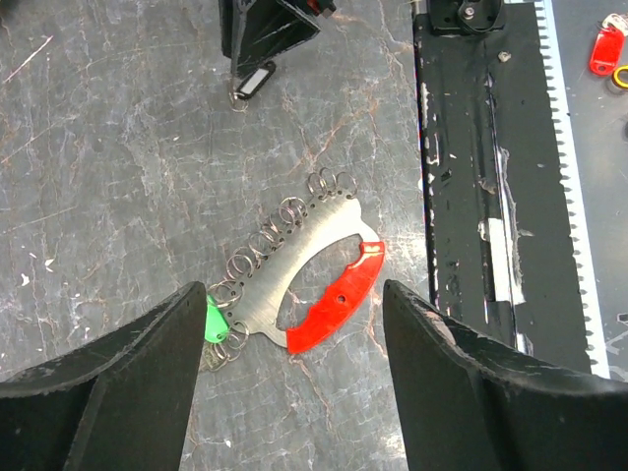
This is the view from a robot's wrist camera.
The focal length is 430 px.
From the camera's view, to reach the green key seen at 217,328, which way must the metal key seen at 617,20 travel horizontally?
left

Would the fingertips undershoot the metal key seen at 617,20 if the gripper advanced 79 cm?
no

